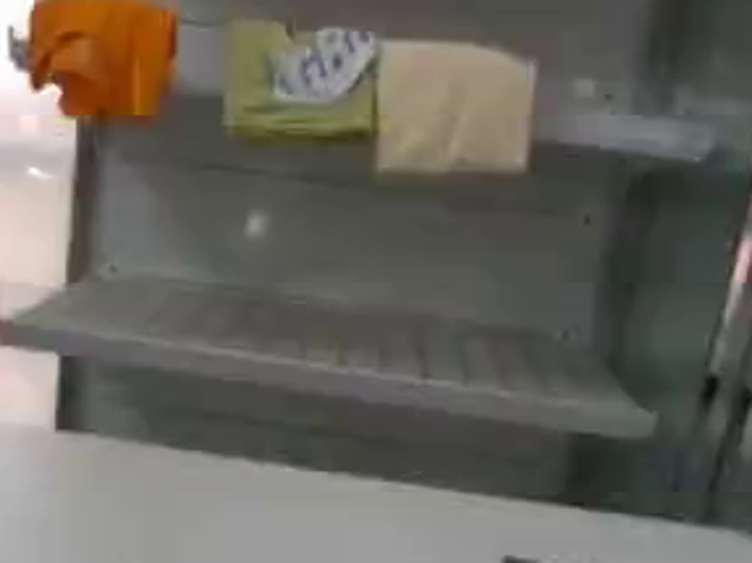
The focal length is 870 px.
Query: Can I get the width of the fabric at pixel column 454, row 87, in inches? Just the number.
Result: 7.4
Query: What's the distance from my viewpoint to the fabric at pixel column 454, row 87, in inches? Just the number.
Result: 41.5
